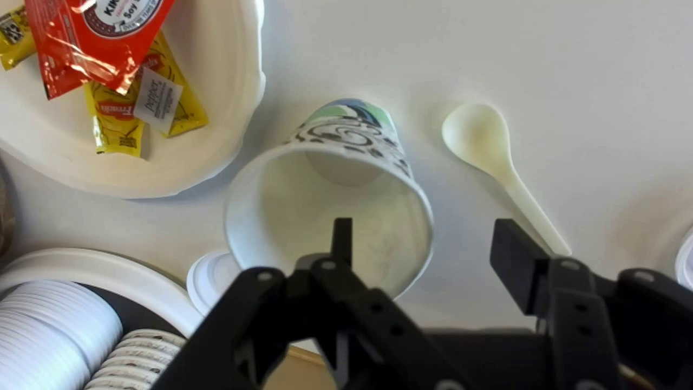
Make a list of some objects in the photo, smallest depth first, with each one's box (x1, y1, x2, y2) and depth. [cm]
- red soy sauce packet: [25, 0, 174, 99], 20.7 cm
- white paper plate: [0, 0, 265, 198], 23.6 cm
- yellow mustard packet: [0, 5, 36, 70], 23.9 cm
- white plastic spoon: [442, 103, 572, 256], 24.6 cm
- yellow mustard packet: [141, 31, 208, 138], 25.8 cm
- yellow mustard packet: [84, 81, 145, 158], 26.8 cm
- white paper plate: [0, 249, 203, 337], 31.4 cm
- white plastic lid: [186, 251, 240, 315], 32.7 cm

